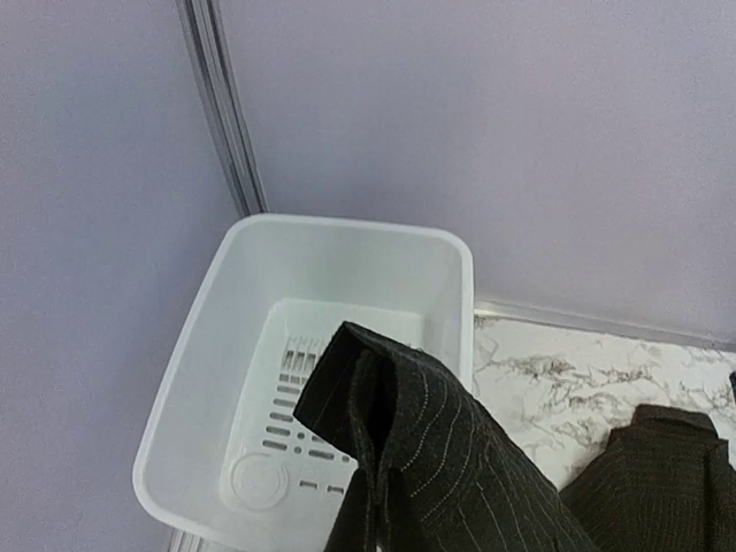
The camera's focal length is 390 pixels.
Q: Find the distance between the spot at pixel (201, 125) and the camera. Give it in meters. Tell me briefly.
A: Around 0.394 meters.
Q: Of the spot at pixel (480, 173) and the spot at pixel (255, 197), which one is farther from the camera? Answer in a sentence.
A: The spot at pixel (255, 197) is farther.
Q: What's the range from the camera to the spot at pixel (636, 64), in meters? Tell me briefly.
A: 0.259 meters.
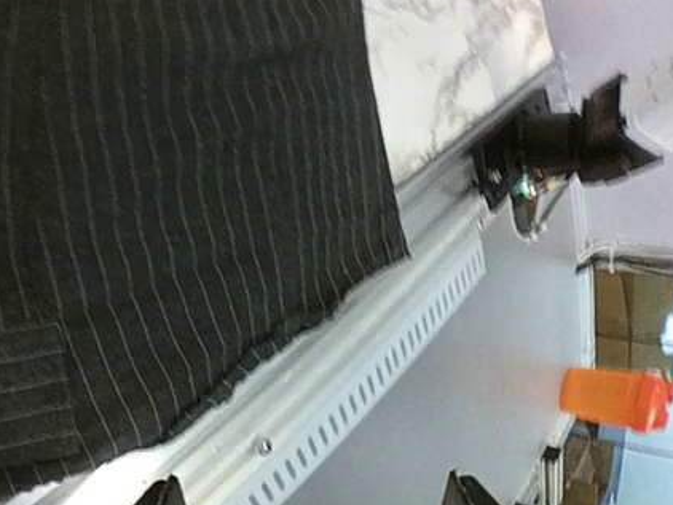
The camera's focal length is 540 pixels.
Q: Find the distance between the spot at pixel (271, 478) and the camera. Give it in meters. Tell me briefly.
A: Around 0.305 meters.
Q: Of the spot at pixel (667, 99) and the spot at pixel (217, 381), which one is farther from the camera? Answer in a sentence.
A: The spot at pixel (667, 99) is farther.
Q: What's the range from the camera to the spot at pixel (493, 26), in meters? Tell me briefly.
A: 0.471 meters.
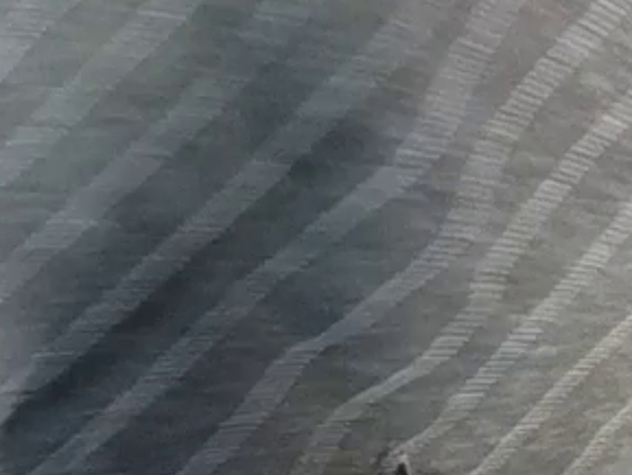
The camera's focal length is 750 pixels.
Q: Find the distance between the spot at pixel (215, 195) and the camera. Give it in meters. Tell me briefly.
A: Around 0.101 meters.
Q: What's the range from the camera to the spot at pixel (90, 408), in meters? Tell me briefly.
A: 0.106 meters.
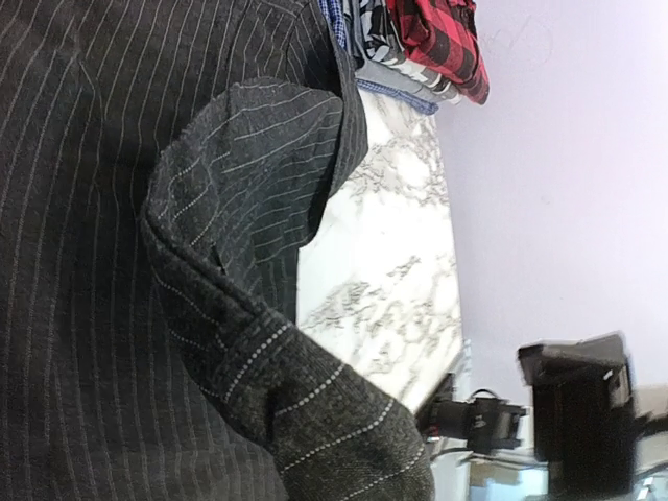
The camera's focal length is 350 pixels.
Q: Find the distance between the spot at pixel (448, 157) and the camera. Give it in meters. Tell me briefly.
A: Around 0.640 meters.
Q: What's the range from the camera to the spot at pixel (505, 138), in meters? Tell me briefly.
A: 0.572 meters.
